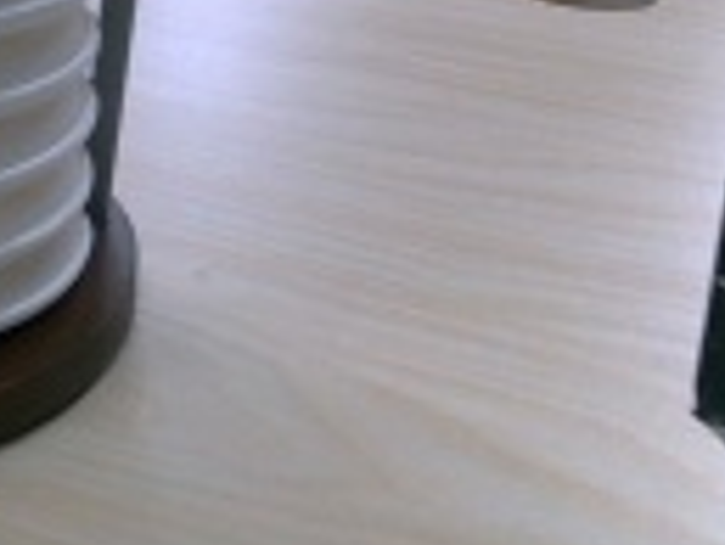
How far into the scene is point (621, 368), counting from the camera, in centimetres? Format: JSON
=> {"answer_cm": 24.2}
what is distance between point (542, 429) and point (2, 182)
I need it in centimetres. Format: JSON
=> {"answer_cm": 10.1}
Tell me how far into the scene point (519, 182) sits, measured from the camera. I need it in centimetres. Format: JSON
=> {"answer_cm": 30.4}
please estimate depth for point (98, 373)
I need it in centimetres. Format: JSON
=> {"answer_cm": 21.4}
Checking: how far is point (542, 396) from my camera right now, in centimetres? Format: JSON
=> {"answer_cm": 23.1}
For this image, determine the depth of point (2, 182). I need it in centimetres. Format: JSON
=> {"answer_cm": 18.4}
